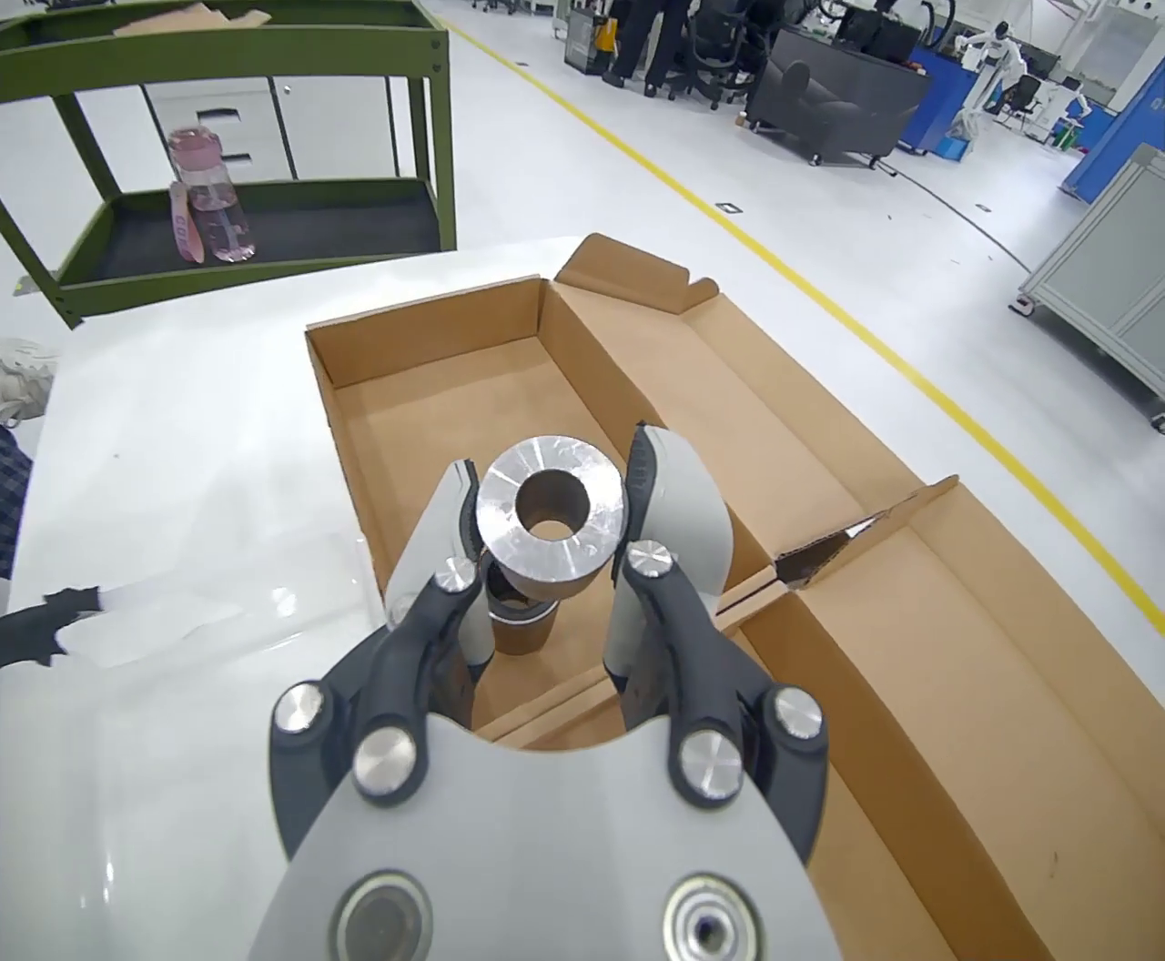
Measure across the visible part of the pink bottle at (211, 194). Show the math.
True size: about 7.6 cm
Edge pixels: (190, 202), (233, 187)
Size in the image = sqrt((233 - 190)^2 + (202 - 187)^2) = 46 px
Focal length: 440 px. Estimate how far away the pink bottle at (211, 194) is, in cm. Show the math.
Depth = focal length * true size / size in the image = 440 * 7.6 / 46 = 72.7 cm
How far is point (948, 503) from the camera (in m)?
0.36
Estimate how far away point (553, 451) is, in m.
0.12
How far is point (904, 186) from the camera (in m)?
3.08
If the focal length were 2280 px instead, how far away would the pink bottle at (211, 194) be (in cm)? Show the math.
Depth = focal length * true size / size in the image = 2280 * 7.6 / 46 = 376.7 cm
